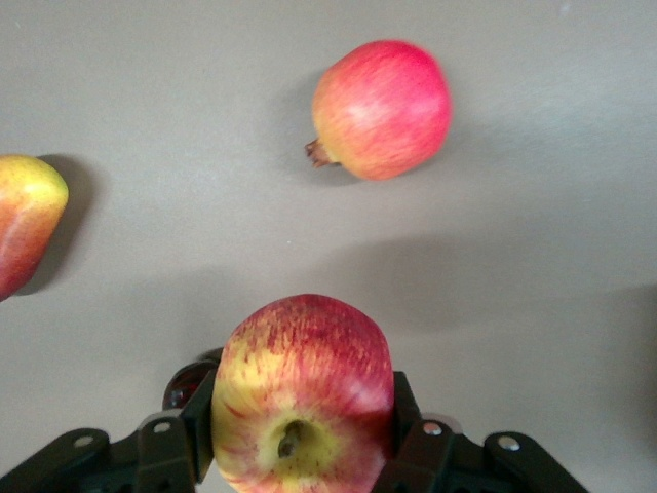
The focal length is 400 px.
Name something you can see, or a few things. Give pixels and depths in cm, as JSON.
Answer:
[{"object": "dark round fruit", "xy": [188, 382], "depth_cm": 26.4}, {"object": "apple", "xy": [302, 386], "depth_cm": 12.0}]

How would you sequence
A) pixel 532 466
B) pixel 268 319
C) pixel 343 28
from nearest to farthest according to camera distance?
pixel 532 466, pixel 268 319, pixel 343 28

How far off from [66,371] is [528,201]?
37.0cm

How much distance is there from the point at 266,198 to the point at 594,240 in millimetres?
234

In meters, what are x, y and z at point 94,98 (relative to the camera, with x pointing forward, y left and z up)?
(0.265, 0.159, 0.103)

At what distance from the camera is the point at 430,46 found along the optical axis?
0.837 feet

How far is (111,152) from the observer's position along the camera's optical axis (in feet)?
0.893

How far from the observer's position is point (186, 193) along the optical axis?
0.908 ft

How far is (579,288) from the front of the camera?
0.287 meters

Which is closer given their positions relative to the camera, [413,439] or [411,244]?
[413,439]

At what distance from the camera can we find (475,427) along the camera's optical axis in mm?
314

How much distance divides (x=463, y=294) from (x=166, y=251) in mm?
218

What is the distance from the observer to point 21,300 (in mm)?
297

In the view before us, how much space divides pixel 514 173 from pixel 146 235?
0.860 ft

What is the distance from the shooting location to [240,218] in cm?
28.0

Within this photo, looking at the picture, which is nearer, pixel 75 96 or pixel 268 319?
pixel 268 319

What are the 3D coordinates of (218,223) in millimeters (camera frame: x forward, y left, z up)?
(281, 80, 19)

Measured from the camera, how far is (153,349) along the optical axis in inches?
11.97
